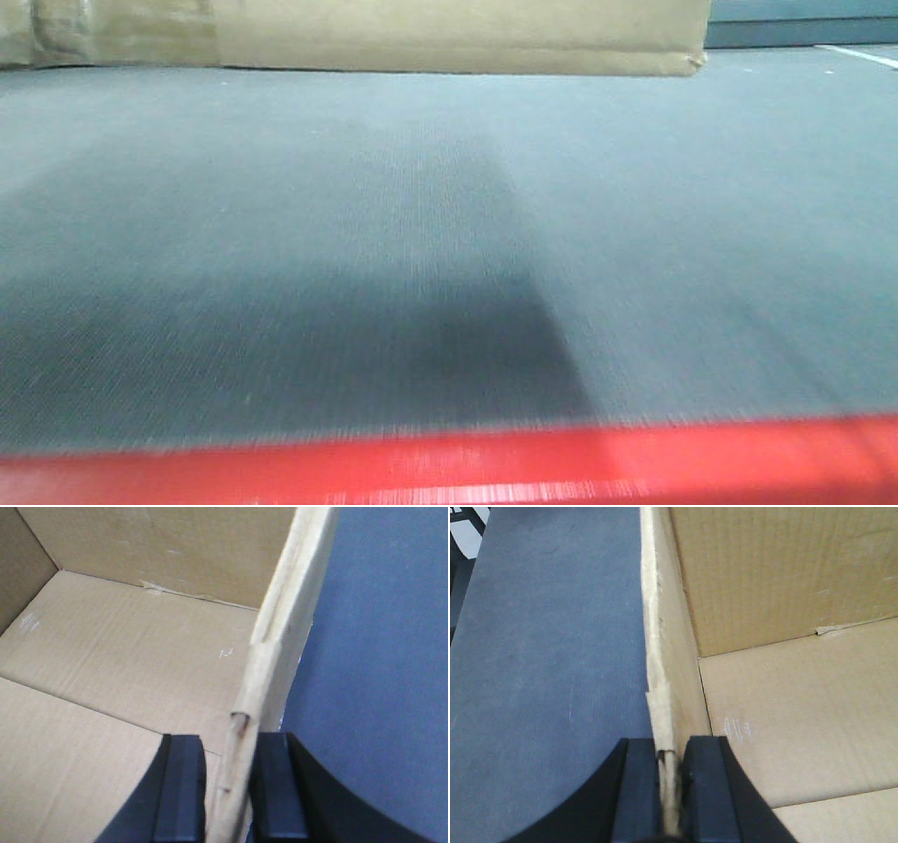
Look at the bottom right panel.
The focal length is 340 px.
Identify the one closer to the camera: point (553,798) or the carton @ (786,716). The carton @ (786,716).
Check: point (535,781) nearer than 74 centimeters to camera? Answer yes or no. Yes.
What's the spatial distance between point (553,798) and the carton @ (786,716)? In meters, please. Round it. 0.29 meters.
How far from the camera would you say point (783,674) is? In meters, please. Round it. 0.32 meters.
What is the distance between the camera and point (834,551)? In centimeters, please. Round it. 25 centimeters.
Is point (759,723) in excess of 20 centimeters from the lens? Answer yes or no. Yes.
